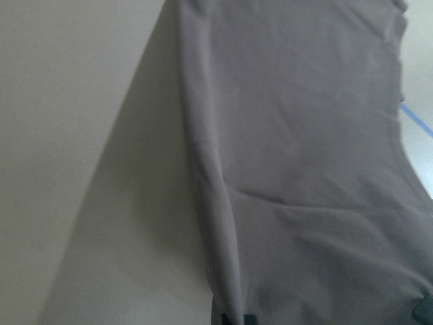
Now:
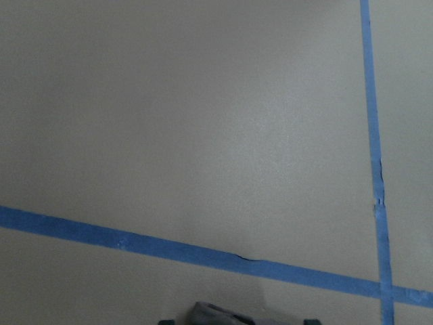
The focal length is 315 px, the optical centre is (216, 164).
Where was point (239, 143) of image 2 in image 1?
out of view
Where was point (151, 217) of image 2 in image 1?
out of view
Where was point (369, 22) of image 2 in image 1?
out of view
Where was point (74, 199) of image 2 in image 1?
out of view
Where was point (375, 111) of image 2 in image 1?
out of view
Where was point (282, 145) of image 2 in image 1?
out of view
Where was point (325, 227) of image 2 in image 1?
out of view
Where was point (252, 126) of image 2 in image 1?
out of view
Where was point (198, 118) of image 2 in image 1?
out of view
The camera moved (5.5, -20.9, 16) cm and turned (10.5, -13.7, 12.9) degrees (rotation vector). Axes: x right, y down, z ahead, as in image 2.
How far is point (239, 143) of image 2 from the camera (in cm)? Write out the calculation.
Match in image 1: out of view, so can't triangulate
Depth by eye ≈ 21.0 cm
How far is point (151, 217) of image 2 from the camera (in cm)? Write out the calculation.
Match in image 1: out of view, so can't triangulate
Depth by eye ≈ 17.6 cm
